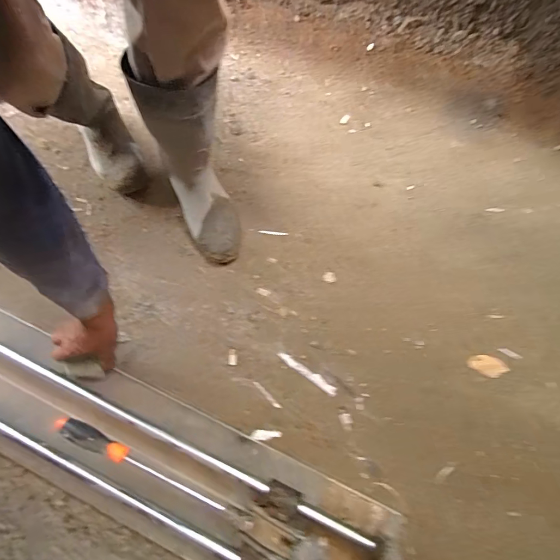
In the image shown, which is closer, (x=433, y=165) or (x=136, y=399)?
(x=136, y=399)

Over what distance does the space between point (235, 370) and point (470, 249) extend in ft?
1.826

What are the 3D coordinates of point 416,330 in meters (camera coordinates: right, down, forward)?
(0.272, 0.101, 0.736)

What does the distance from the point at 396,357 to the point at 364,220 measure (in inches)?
11.83

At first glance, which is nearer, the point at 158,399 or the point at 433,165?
the point at 158,399

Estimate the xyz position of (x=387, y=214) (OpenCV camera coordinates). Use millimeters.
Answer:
(237, -144, 813)

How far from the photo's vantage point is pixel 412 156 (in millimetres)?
878

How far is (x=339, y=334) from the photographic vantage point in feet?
2.396

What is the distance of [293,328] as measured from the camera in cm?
73.2

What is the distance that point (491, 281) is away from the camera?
0.772m

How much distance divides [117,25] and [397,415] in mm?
1206

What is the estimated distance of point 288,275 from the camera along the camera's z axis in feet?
2.530

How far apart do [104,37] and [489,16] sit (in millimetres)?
1000

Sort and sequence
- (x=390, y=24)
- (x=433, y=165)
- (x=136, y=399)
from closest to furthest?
(x=136, y=399), (x=433, y=165), (x=390, y=24)

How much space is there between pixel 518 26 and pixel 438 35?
0.180m

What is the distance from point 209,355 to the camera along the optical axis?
0.722 meters

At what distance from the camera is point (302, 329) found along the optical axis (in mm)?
732

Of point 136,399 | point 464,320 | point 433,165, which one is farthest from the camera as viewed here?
point 433,165

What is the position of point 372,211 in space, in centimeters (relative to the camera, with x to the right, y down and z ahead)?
(20.6, -15.2, 82.0)

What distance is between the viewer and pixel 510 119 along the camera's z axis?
91.7 cm

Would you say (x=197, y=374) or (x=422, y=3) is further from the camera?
(x=422, y=3)

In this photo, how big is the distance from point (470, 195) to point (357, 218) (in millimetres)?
274

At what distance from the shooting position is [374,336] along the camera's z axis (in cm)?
72.9
